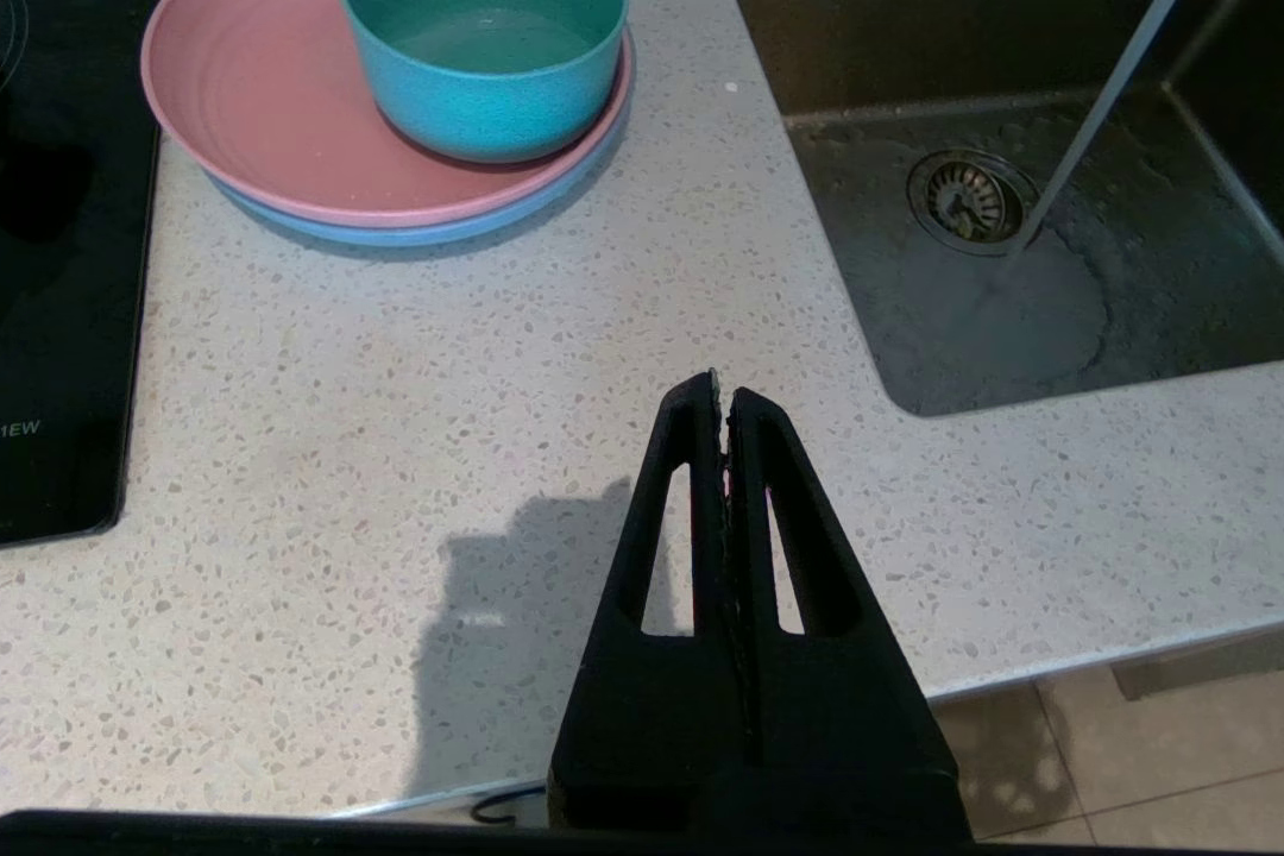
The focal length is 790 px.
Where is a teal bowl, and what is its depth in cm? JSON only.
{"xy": [488, 111], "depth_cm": 30.0}
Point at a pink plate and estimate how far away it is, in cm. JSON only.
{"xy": [260, 99], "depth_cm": 34.0}
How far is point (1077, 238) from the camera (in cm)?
62.8
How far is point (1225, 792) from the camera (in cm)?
97.2
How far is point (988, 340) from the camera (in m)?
0.599
